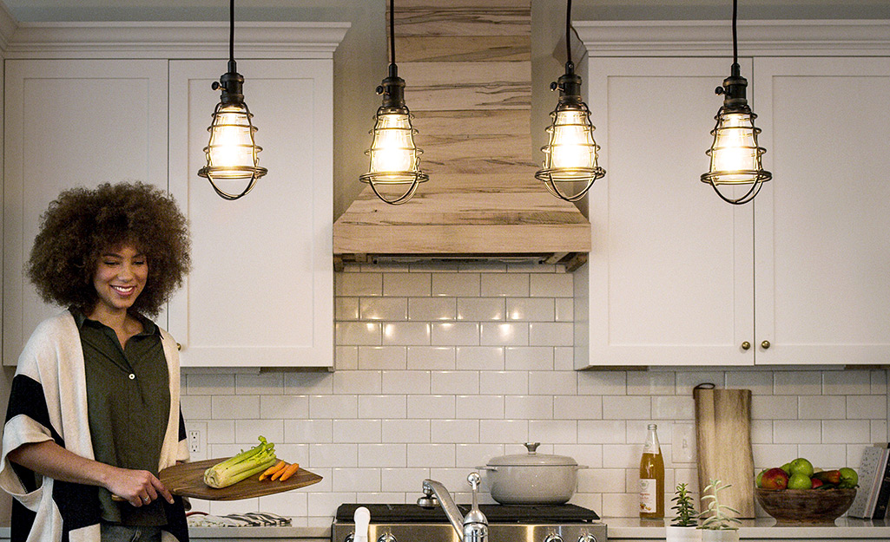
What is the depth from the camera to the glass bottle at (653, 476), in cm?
378.9
